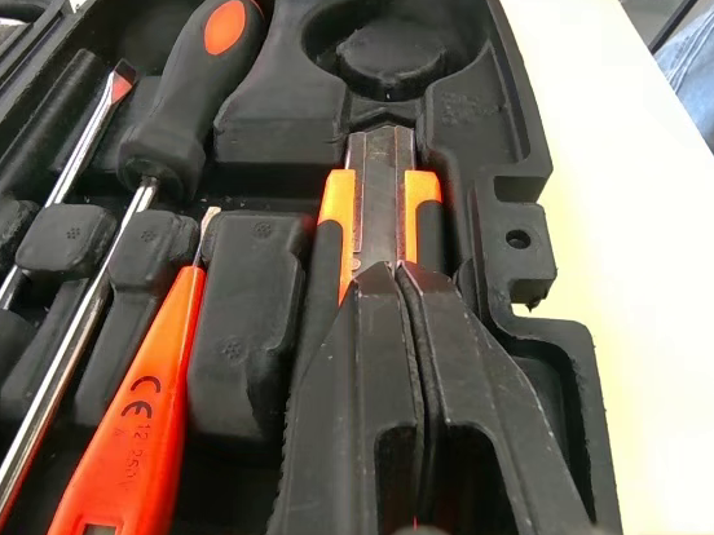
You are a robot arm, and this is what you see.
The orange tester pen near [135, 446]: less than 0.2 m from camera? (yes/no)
yes
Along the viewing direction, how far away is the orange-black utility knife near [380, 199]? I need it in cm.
Estimated at 12.1 cm.
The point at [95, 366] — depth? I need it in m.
Around 0.100 m.
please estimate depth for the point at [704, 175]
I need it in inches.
About 5.9 in.
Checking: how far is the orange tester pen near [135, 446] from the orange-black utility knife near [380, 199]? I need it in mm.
I'd say 73 mm.
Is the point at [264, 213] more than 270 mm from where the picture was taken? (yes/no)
no
